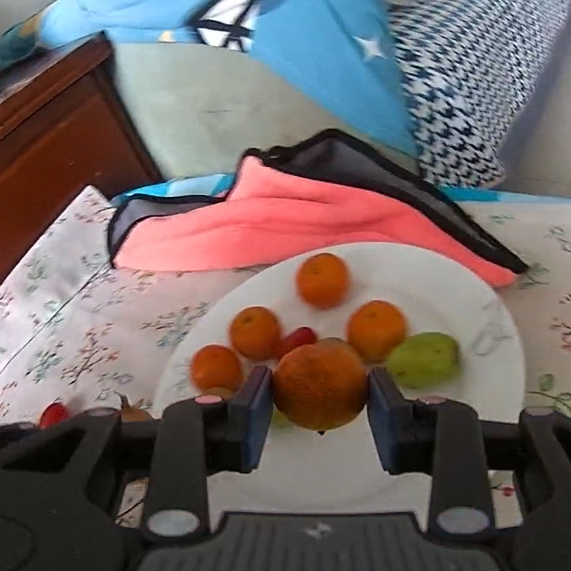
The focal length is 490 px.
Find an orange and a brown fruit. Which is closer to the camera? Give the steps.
Orange: at (322, 281), depth ≈ 29.3 cm
Brown fruit: at (322, 380), depth ≈ 13.3 cm
Comparison: 13.3 < 29.3
Answer: brown fruit
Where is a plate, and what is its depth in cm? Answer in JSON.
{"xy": [307, 472], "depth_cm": 22.9}
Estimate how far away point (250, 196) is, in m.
0.372
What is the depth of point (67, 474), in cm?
6.3
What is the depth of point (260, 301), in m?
0.321
